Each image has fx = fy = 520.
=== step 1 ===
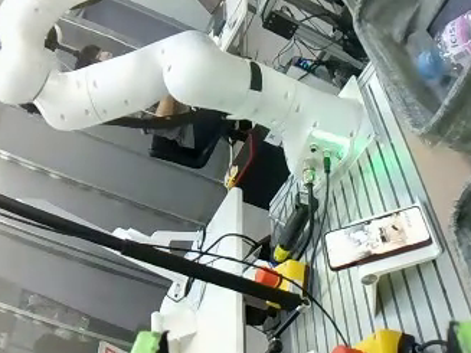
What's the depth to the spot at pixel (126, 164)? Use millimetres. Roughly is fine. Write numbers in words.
four thousand sixty millimetres
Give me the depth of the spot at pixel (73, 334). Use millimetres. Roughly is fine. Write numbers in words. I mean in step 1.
three thousand four millimetres
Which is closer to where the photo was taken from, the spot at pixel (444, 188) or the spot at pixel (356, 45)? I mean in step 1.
the spot at pixel (444, 188)
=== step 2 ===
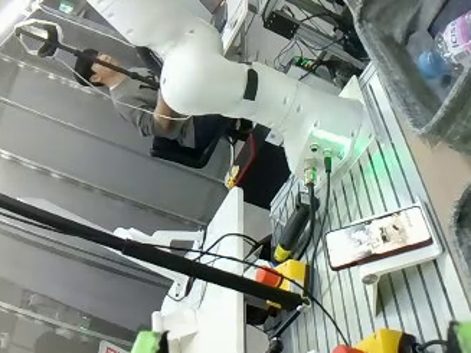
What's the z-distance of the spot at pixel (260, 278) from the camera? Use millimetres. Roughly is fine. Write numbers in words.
nine hundred eighty-one millimetres
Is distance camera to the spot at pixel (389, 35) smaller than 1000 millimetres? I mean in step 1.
yes
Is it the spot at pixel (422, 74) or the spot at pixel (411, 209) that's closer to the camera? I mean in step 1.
the spot at pixel (422, 74)
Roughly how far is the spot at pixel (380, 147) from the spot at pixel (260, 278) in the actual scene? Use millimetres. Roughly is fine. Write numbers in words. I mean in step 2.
three hundred thirty-seven millimetres
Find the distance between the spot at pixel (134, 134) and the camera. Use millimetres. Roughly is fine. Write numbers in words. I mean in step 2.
four thousand three hundred four millimetres
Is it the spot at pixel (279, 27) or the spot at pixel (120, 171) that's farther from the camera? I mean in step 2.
the spot at pixel (120, 171)
